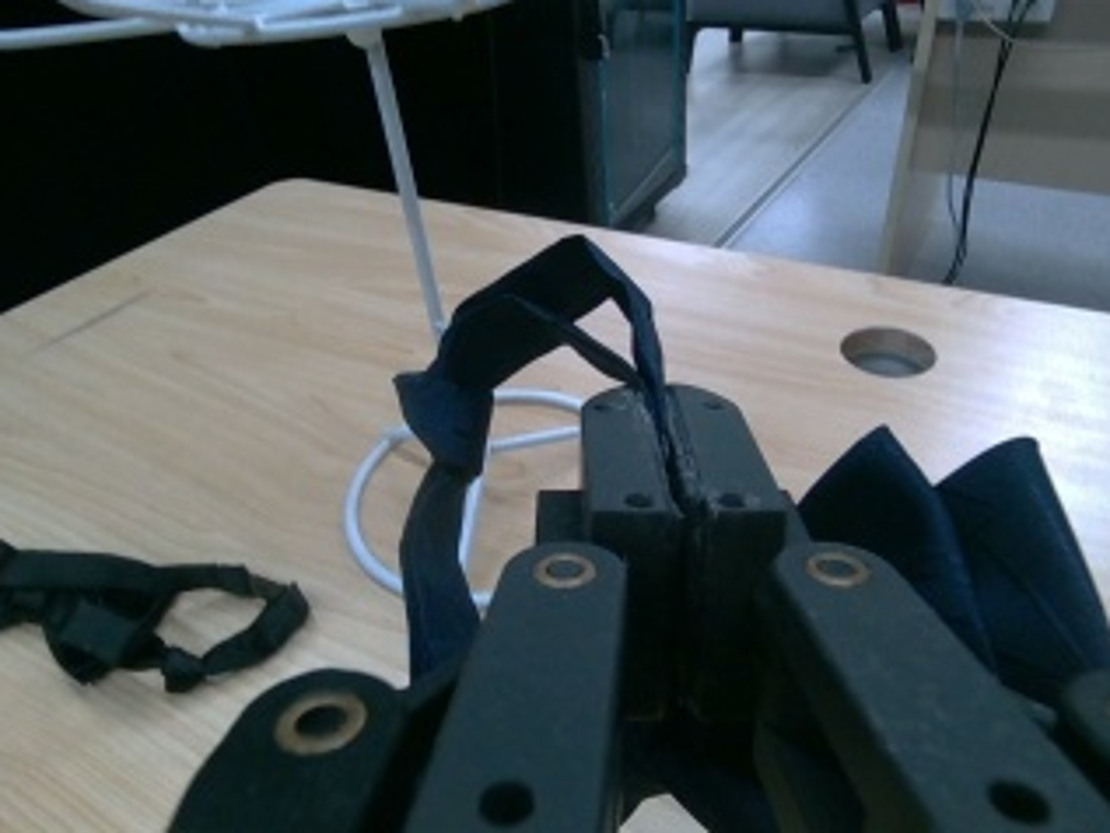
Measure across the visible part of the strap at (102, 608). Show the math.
Actual size ≈ 4.7 cm
Endpoints: (95, 680), (108, 554)
Size in the image = √((108 - 95)² + (680 - 554)²) = 127 px
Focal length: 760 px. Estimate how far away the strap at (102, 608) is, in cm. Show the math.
Depth = focal length × actual size / size in the image = 760 × 4.7 / 127 = 28.1 cm
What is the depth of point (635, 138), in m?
1.838
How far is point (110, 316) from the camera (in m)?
0.505
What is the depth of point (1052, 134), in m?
1.263
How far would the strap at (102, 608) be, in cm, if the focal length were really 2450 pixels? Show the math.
Depth = focal length × actual size / size in the image = 2450 × 4.7 / 127 = 90.7 cm
